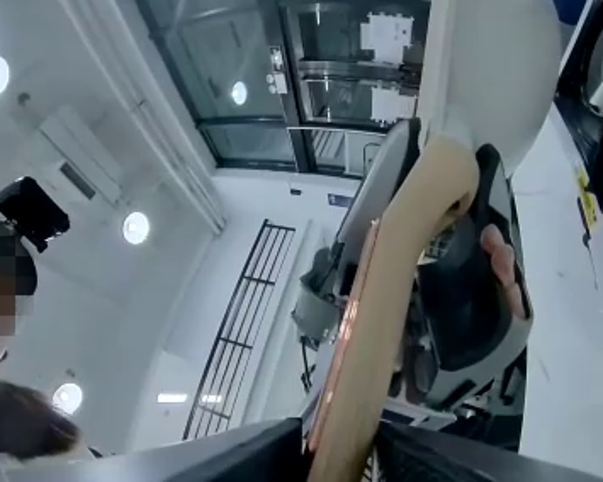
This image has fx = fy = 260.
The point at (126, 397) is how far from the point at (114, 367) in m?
0.65 meters
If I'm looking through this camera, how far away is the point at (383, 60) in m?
2.59 meters
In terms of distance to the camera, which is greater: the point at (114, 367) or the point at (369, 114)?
the point at (114, 367)
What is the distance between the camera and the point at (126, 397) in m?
3.86 meters
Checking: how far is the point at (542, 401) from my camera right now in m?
0.21 meters
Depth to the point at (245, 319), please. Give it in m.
4.57 meters
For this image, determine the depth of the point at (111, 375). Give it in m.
3.76 meters
